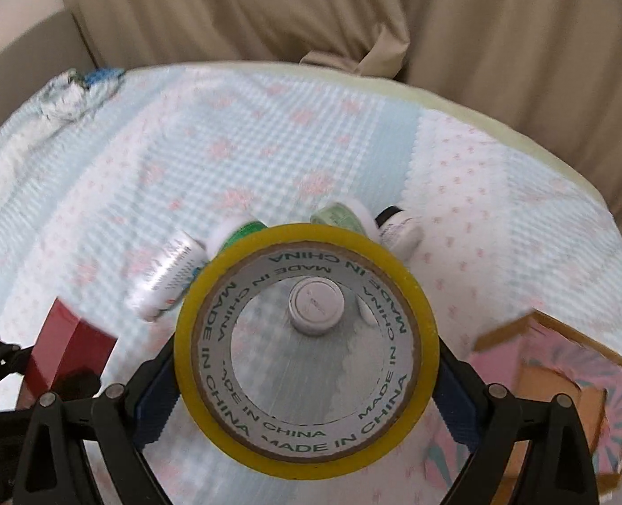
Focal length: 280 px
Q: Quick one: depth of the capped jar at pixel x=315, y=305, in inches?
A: Around 9.5 in
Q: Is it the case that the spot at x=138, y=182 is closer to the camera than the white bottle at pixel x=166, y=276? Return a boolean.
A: False
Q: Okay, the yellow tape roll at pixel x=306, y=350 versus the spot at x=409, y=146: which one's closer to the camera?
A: The yellow tape roll at pixel x=306, y=350
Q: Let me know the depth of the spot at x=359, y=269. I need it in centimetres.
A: Around 9.7 cm
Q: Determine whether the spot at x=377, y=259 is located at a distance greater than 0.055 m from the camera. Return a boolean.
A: True
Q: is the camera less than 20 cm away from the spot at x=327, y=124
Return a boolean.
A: False
